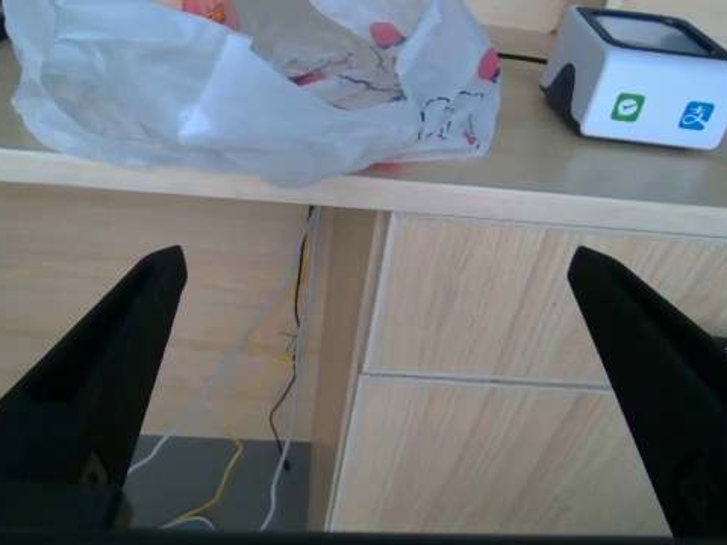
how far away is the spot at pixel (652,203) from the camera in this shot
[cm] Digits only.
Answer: 28.9
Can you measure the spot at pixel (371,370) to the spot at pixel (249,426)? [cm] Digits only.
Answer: 79.8
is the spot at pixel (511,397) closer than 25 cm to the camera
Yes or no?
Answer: no
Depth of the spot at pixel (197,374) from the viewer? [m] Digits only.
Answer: 0.981
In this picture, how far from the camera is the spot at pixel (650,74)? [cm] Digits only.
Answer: 32.6
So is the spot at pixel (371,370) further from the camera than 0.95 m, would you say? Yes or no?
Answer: no
